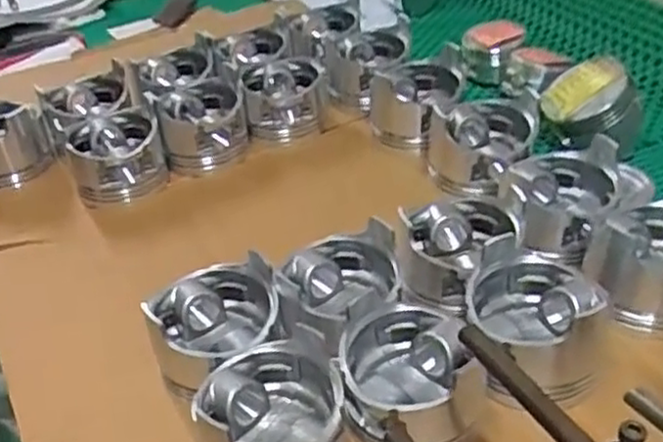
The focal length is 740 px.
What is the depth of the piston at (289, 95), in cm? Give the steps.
Edges: (286, 58), (286, 144)
Physical span ≈ 9.4 cm
Apparent span = 144 − 58 = 86 px
Depth = focal length × physical span / apparent span = 740 × 9.4 / 86 = 80.9 cm
